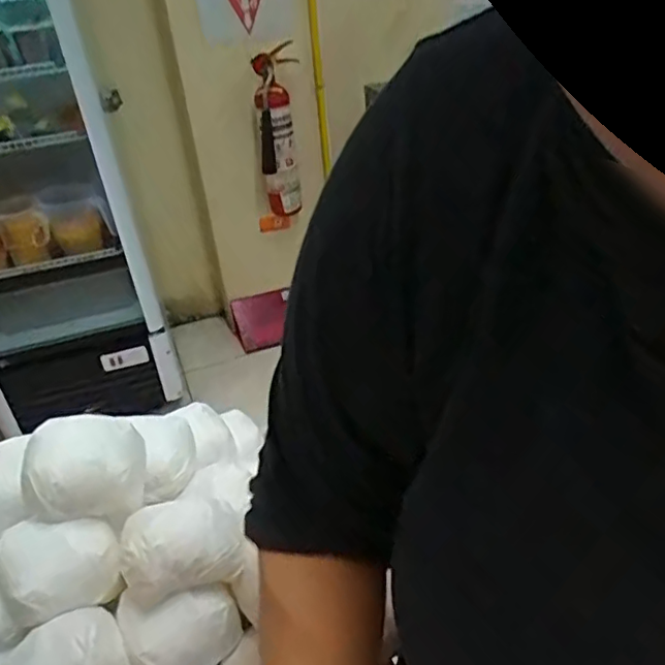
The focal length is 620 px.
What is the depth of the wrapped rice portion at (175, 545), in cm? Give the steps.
Edge pixels: (120, 551), (243, 551)
Real size ~ 9.0 cm
Size in the image = 243 - 120 = 123 px
Depth = focal length * real size / size in the image = 620 * 9.0 / 123 = 45.4 cm
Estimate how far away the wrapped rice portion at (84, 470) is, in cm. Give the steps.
Edge pixels: (21, 470), (146, 470)
Real size ~ 9.6 cm
Size in the image = 146 - 21 = 125 px
Depth = focal length * real size / size in the image = 620 * 9.6 / 125 = 47.6 cm
